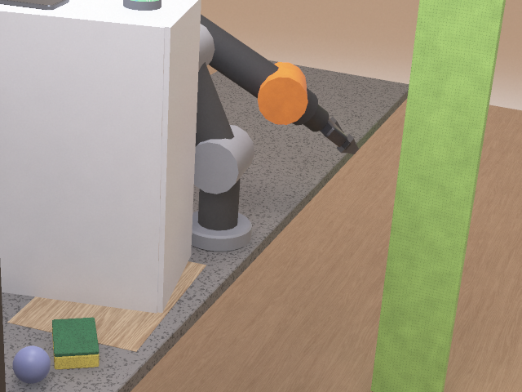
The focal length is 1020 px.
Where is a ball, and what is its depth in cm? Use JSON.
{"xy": [31, 364], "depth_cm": 153.2}
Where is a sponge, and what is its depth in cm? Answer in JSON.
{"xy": [75, 343], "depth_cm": 161.8}
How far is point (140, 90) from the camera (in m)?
1.625
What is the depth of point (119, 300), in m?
1.781
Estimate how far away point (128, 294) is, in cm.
177.4
